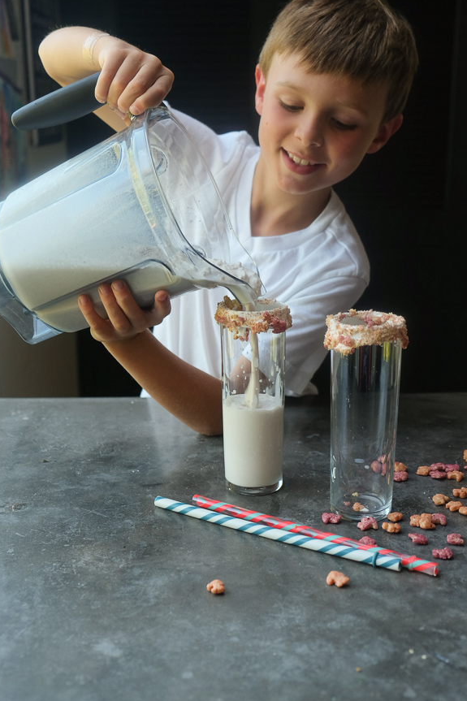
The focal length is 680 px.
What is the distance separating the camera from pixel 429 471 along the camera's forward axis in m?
0.87

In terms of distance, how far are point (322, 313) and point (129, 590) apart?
0.66 meters

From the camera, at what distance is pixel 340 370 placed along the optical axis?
748 millimetres

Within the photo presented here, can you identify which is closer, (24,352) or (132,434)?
(132,434)

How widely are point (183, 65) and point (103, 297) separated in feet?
5.32

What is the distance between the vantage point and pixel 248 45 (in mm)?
2141

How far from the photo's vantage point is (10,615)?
1.94 feet

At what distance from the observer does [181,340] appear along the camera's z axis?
1.35m

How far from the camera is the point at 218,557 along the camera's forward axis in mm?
679

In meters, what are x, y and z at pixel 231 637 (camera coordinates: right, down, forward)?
(0.00, 0.24, 0.56)

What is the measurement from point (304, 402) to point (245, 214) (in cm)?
40

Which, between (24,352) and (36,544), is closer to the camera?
(36,544)

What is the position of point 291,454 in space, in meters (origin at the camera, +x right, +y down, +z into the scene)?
(0.08, 0.14, 0.94)

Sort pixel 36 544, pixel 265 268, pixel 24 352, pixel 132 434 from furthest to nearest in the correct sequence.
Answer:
pixel 24 352 > pixel 265 268 > pixel 132 434 > pixel 36 544

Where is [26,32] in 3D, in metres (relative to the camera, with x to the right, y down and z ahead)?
(-0.61, -0.94, 2.00)

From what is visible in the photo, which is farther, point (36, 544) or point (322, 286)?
point (322, 286)

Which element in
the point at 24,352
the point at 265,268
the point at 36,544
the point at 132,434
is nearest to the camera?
the point at 36,544

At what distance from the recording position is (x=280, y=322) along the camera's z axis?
775 millimetres

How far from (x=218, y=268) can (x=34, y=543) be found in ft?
1.14

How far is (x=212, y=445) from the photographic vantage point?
97 centimetres

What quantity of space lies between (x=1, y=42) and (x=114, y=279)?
1427mm

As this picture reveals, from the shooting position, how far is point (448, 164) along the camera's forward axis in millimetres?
2206

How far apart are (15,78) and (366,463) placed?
1710 mm
